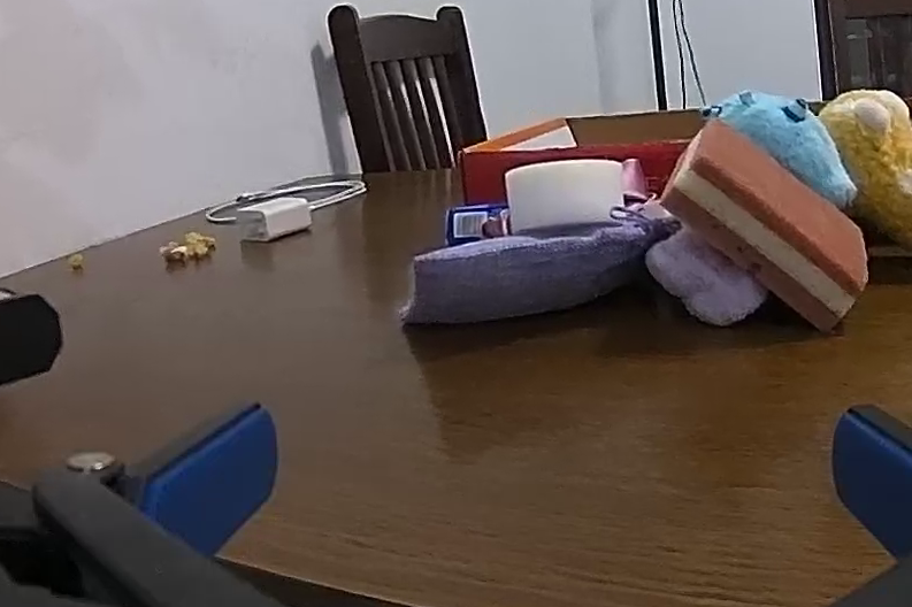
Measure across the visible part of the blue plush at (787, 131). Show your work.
Physical size ≈ 7.4 cm
Edge pixels: (733, 95), (848, 173)
Size in pixels = √((848 - 733)² + (173 - 95)²) = 139 px
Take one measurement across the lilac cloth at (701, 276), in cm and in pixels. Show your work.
Physical size ≈ 5.4 cm
Edge pixels: (663, 241), (747, 318)
Size in pixels = √((747 - 663)² + (318 - 241)²) = 114 px
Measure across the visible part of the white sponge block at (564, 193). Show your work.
Physical size ≈ 5.8 cm
Edge pixels: (508, 202), (621, 184)
Size in pixels = √((621 - 508)² + (202 - 184)²) = 114 px
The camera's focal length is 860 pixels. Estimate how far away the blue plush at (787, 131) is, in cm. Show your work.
Depth = focal length · physical size / size in pixels = 860 · 7.4 / 139 = 45.8 cm
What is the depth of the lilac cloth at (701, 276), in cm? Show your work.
Depth = focal length · physical size / size in pixels = 860 · 5.4 / 114 = 40.7 cm
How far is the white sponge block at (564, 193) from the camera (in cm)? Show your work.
Depth = focal length · physical size / size in pixels = 860 · 5.8 / 114 = 43.8 cm
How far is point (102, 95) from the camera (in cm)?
84.0
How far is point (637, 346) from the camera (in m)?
0.390
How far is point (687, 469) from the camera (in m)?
0.272
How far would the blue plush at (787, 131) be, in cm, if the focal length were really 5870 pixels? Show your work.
Depth = focal length · physical size / size in pixels = 5870 · 7.4 / 139 = 312.5 cm
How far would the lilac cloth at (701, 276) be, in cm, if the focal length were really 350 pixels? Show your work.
Depth = focal length · physical size / size in pixels = 350 · 5.4 / 114 = 16.6 cm
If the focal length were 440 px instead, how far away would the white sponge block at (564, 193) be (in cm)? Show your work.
Depth = focal length · physical size / size in pixels = 440 · 5.8 / 114 = 22.4 cm
